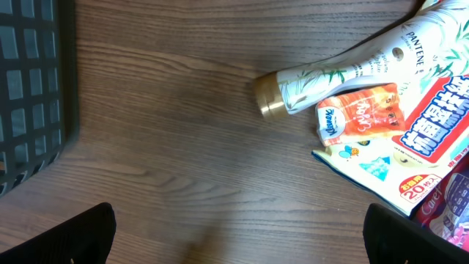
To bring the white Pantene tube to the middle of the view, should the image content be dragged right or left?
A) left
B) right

A) left

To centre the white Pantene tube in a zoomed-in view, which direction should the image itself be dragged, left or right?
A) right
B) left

B) left

